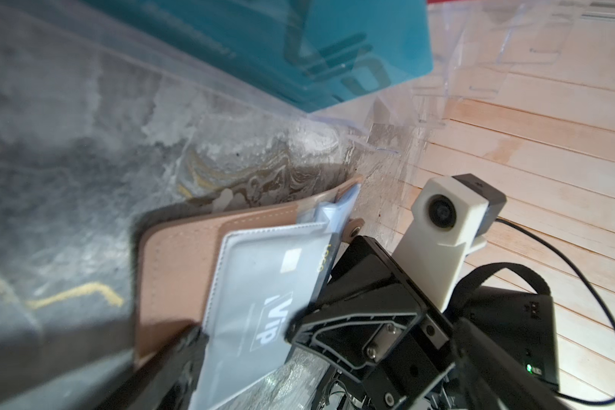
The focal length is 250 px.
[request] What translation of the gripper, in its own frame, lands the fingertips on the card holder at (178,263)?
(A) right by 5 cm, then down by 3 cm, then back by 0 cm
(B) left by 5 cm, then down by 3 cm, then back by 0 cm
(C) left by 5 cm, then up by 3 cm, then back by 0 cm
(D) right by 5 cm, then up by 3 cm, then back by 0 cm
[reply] (C) left by 5 cm, then up by 3 cm, then back by 0 cm
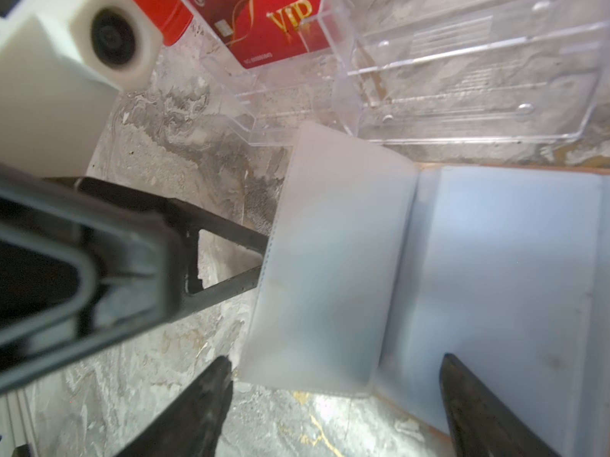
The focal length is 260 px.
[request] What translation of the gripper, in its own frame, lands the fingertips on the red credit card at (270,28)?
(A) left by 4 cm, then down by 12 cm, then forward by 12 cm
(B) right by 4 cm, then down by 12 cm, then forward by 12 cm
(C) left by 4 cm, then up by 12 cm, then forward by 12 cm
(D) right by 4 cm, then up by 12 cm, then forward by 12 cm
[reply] (C) left by 4 cm, then up by 12 cm, then forward by 12 cm
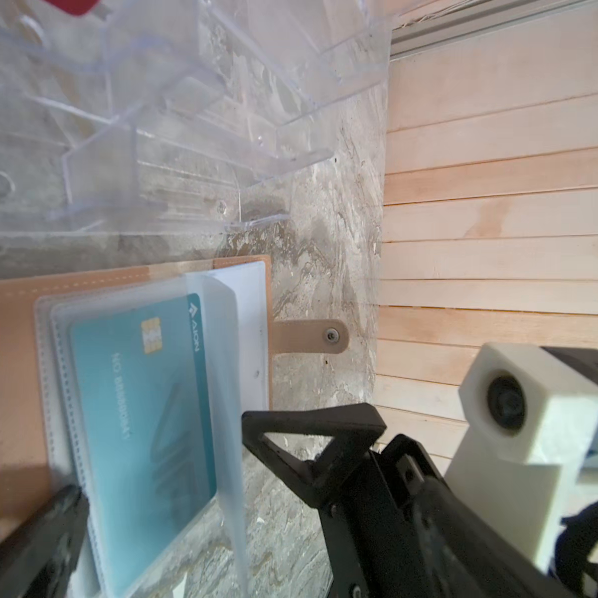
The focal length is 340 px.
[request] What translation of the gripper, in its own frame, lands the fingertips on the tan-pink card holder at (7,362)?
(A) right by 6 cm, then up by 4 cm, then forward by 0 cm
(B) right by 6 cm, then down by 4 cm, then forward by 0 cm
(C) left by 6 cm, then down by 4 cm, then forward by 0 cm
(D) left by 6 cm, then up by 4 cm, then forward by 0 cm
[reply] (D) left by 6 cm, then up by 4 cm, then forward by 0 cm
